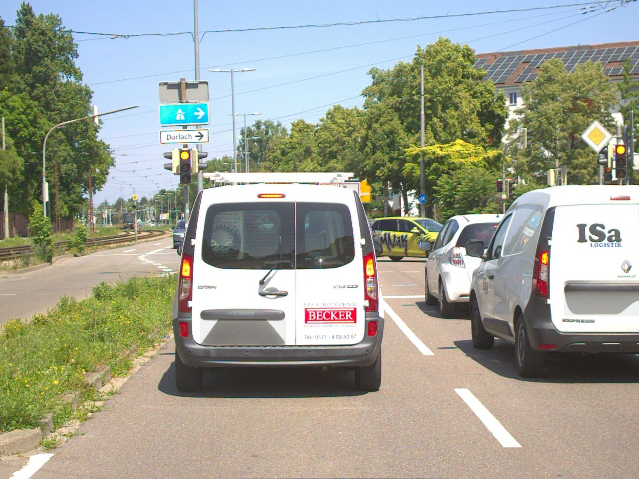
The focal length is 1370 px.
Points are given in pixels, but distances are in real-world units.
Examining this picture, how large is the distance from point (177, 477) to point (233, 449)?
0.96 meters

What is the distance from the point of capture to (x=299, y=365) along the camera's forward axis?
1107 cm

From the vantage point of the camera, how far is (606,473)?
8.07 m

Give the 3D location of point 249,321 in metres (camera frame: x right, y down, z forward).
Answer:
(-0.57, 0.66, 11.03)

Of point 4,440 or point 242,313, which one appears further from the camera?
point 242,313

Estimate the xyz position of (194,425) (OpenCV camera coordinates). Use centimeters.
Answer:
(-90, 133, 990)

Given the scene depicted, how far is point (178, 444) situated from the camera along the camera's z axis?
9.09 metres

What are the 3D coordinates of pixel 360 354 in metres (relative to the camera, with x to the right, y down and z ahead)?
(0.33, 0.92, 11.08)

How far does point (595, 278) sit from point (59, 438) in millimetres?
5091

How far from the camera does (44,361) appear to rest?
476 inches

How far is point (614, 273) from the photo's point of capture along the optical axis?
12048mm

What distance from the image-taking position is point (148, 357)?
14181 millimetres

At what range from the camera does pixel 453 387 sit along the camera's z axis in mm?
12001

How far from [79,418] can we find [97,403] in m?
0.80

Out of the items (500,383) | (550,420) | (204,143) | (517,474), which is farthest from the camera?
(204,143)

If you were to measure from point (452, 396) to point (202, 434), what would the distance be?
2729 millimetres

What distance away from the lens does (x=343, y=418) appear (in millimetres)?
10202

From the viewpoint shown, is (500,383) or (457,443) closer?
(457,443)

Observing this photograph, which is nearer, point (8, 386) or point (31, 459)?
point (31, 459)

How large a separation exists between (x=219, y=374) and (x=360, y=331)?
1.51m

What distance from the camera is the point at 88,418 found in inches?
397

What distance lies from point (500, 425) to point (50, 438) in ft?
10.5

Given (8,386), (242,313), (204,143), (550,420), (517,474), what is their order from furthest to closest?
(204,143) → (242,313) → (550,420) → (8,386) → (517,474)
